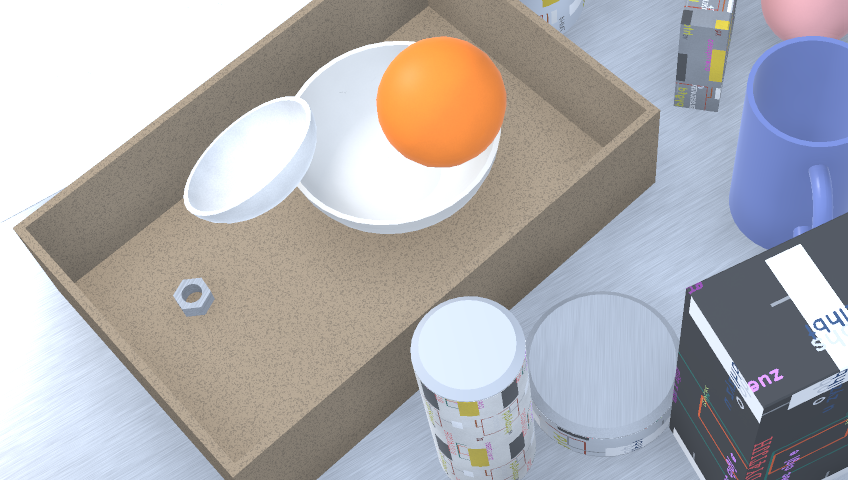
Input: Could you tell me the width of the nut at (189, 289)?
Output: 19 mm
